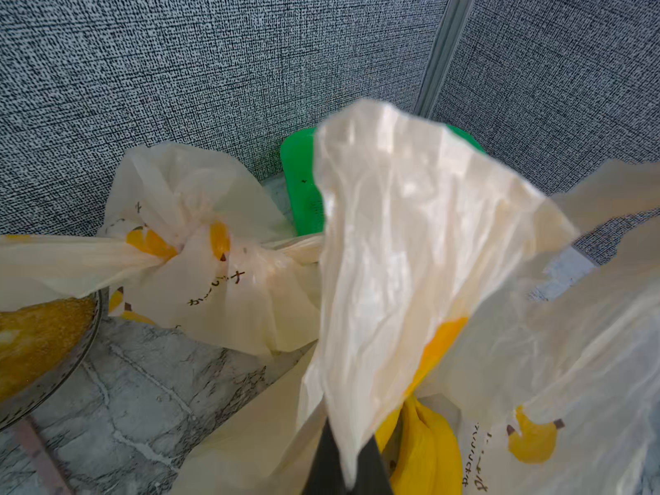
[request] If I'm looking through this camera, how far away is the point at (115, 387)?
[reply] 12.7 inches
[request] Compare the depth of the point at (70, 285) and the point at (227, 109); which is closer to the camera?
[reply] The point at (70, 285)
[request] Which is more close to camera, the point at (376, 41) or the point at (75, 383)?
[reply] The point at (75, 383)
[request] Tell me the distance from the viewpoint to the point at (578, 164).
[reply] 20.7 inches
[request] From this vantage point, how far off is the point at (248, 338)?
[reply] 9.7 inches
